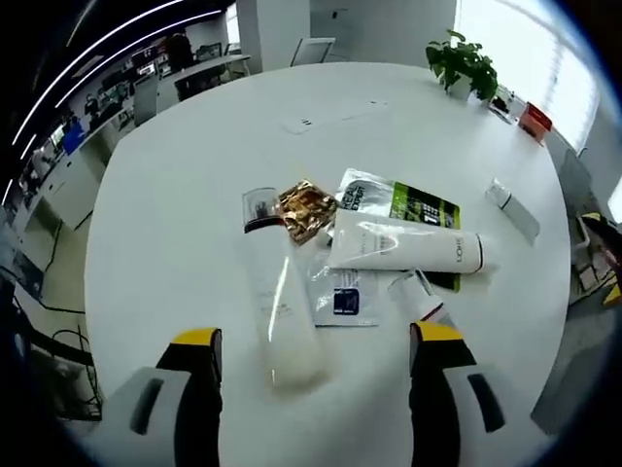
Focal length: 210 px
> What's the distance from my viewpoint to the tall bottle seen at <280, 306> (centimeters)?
13.0
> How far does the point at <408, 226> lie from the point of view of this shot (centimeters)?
18.3
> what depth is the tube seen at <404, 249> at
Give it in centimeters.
17.0
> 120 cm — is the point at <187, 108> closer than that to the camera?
yep
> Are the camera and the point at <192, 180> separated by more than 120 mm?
yep
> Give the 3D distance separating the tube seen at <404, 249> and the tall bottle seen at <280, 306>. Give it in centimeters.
11.6
